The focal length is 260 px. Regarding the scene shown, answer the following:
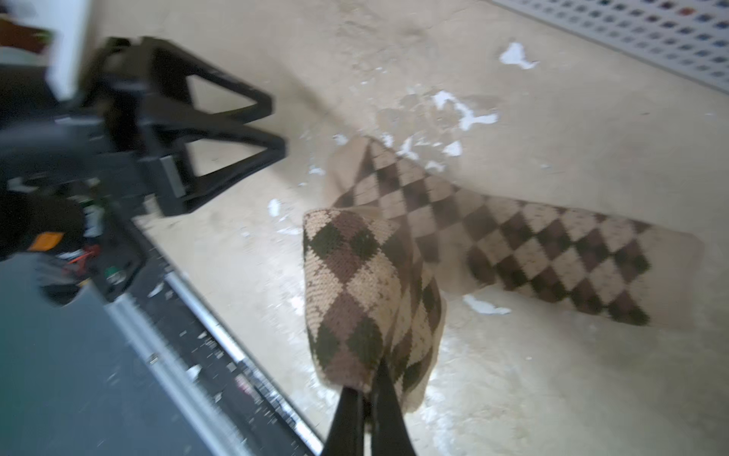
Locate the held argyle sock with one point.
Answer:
(355, 283)

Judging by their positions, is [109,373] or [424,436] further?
[109,373]

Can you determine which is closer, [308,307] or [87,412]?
[308,307]

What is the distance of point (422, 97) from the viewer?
9.97 inches

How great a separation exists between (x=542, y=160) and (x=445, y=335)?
16.8 cm

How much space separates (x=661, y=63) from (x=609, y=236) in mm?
140

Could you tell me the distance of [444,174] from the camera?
24.2 cm

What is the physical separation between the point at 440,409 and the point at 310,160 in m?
0.25

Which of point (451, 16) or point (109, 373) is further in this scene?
point (109, 373)

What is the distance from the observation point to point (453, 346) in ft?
0.74

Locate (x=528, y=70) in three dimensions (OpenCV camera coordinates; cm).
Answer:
(15.3, -13.4, 23.5)

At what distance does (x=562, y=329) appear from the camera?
0.21 m

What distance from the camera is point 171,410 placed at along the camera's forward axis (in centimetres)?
27.5

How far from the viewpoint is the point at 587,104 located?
0.22 m

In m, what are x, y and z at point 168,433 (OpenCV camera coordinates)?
(-0.207, 0.205, 0.273)

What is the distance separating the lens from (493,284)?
0.735 ft

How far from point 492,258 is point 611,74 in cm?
18.0

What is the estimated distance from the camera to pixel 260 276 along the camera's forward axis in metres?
0.27
